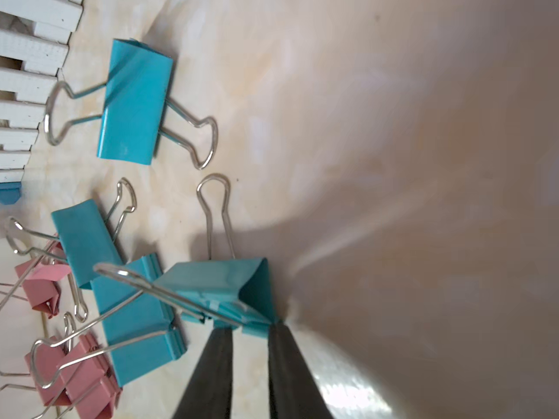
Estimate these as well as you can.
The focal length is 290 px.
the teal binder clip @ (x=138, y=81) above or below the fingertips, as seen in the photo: Above
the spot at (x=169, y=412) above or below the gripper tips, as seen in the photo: Below
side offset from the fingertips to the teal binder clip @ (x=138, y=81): Left by 49 mm
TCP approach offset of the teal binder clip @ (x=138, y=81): 72 mm
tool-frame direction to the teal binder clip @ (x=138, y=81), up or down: Up
